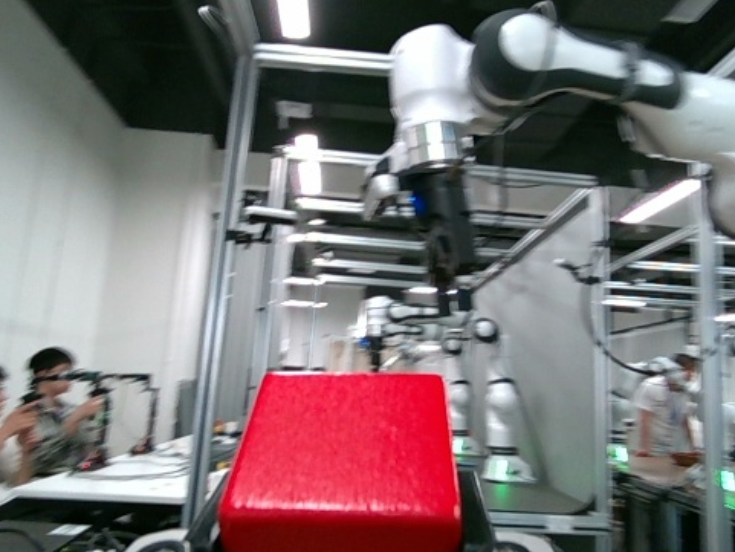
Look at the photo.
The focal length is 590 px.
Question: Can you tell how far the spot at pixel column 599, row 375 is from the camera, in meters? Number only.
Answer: 2.146

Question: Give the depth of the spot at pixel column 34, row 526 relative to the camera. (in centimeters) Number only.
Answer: 119.0

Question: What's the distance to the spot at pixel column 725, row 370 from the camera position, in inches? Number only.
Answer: 55.5

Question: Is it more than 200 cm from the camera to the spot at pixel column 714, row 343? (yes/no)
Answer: No.

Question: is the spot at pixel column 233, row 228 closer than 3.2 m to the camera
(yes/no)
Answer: Yes.

